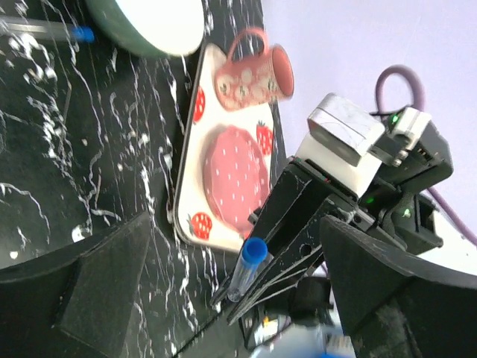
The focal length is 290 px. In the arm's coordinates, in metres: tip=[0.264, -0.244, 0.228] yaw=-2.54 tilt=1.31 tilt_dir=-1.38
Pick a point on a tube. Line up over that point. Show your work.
Tube: at (254, 253)
Spot straight below the gripper: (37, 227)
Error right in the picture ≈ 0.020 m
Error up in the picture ≈ -0.016 m
Picture right, in the arm's axes = (cos(yaw), sin(yaw)) = (cos(-2.54), sin(-2.54)) = (-0.824, -0.566)
Picture up, in the arm's axes = (-sin(yaw), cos(yaw)) = (0.566, -0.824)
Move = error right · picture right + error up · picture up = 0.020 · (-0.824, -0.566) + (-0.016) · (0.566, -0.824) = (-0.026, 0.002) m
Goal = tip + move = (0.264, -0.244) + (-0.026, 0.002) = (0.238, -0.242) m
Distance to move = √((-0.026)² + 0.002²) = 0.026 m
Already lined up (within 0.02 m)? 0.026 ≥ 0.02, so no
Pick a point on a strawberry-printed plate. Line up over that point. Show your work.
Strawberry-printed plate: at (229, 145)
Spot straight below the gripper: (37, 227)
Error right in the picture ≈ 0.278 m
Error up in the picture ≈ 0.163 m
Picture right, in the arm's axes = (cos(yaw), sin(yaw)) = (cos(-2.54), sin(-2.54)) = (-0.824, -0.566)
Picture up, in the arm's axes = (-sin(yaw), cos(yaw)) = (0.566, -0.824)
Move = error right · picture right + error up · picture up = 0.278 · (-0.824, -0.566) + 0.163 · (0.566, -0.824) = (-0.137, -0.292) m
Goal = tip + move = (0.264, -0.244) + (-0.137, -0.292) = (0.127, -0.536) m
Distance to move = √((-0.137)² + (-0.292)²) = 0.323 m
Already lined up (within 0.02 m)? 0.323 ≥ 0.02, so no
